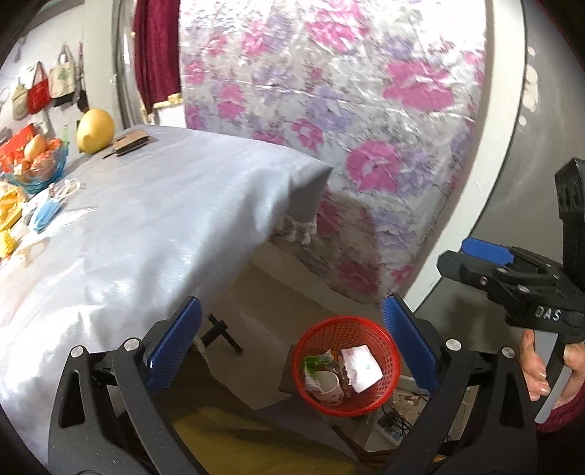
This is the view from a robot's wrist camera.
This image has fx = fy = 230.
3D dist pixel 463,223 to pixel 111,137 = 90 centimeters
extra camera distance pixel 111,137 compared to pixel 153,155 = 13 centimeters
camera-to-pixel 463,223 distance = 36 centimeters
farther from camera (pixel 213,162 vs pixel 211,128) = pixel 211,128
